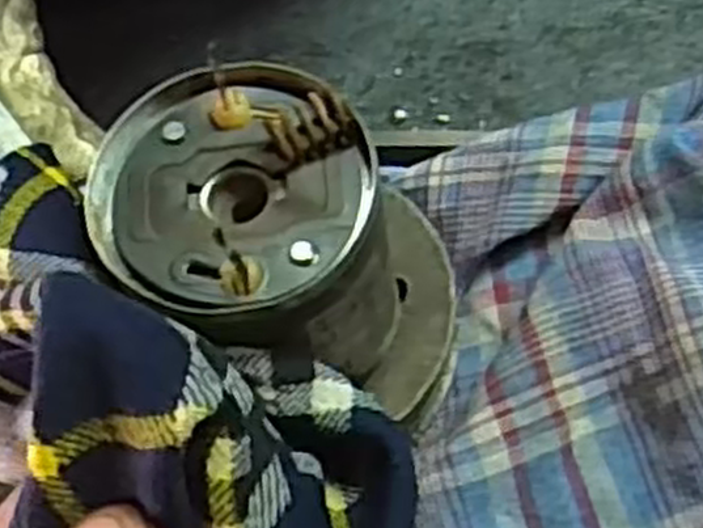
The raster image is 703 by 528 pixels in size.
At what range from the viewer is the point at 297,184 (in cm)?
18.6

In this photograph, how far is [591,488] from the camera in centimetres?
22.0

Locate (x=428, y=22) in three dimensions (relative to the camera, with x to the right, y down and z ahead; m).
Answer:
(0.022, -0.066, 0.284)

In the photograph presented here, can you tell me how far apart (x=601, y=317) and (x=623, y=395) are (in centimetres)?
1.7

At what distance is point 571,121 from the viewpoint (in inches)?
9.70

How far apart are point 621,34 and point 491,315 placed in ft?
0.291

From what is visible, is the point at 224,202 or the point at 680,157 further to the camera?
the point at 680,157

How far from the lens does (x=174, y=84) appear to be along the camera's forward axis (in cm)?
19.6

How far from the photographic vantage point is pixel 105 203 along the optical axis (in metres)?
0.192

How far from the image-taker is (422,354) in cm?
22.5

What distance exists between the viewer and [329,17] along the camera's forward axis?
28.9cm

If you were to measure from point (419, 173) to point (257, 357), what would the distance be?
0.287 feet

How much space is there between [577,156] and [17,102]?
12.8 centimetres

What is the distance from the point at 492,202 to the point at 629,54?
2.53 inches

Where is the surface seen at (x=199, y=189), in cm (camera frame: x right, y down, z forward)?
(-2.7, -1.3, 19.0)

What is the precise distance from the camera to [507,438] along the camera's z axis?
219 mm

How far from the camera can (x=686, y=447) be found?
0.214 m

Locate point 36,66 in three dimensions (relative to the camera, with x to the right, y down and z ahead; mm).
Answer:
(-72, -46, 249)
